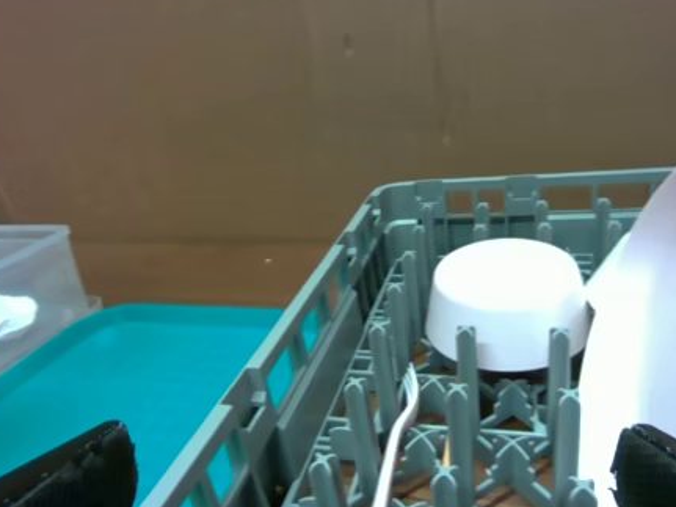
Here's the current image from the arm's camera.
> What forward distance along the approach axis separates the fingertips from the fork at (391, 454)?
Still 14.8 centimeters.
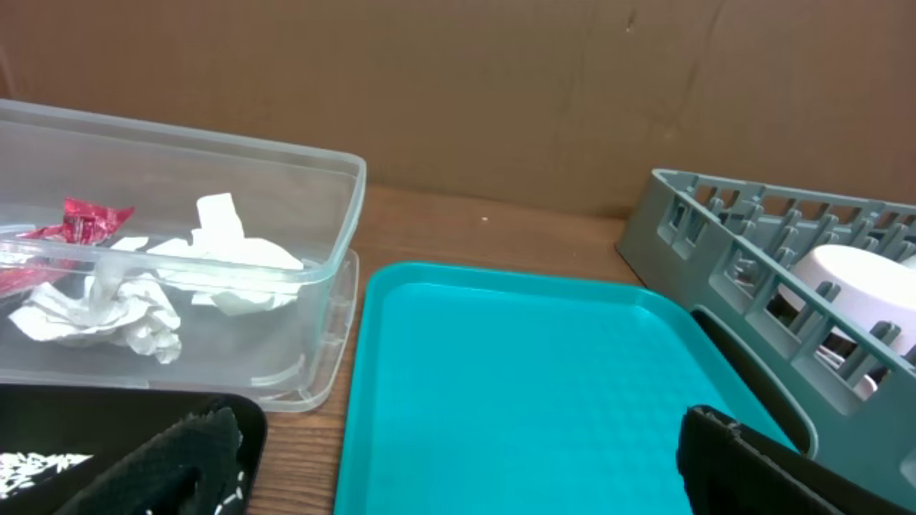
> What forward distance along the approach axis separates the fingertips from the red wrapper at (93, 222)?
Still 25.4 centimeters.
